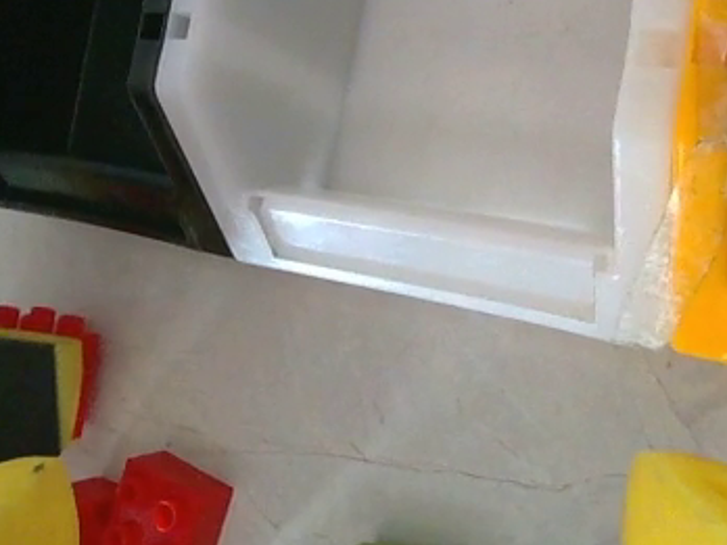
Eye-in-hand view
Prompt: Quick one, camera's view: which side of the red lego @ 168,518 is farther from the gripper, left or right?
Response: Left.

Prompt: If a spotlight crossed the photo starting at the right edge, would it light the red lego @ 168,518 after or before lighting the centre?
Response: After.

